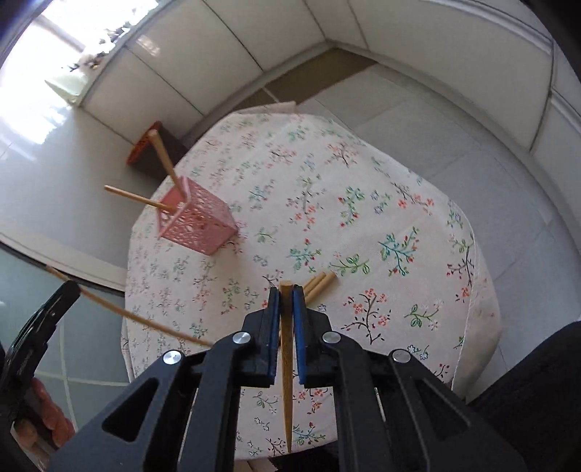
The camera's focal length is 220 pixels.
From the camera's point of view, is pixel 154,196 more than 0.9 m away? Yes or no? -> No
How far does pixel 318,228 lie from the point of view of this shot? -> Along the camera's viewing axis, pixel 318,228 is 0.268 m out.
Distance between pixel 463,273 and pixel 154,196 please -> The segment joining pixel 463,273 and pixel 154,196 has a length of 0.679 m.
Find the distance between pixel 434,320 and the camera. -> Looking through the camera, pixel 434,320 is about 0.169 m away.
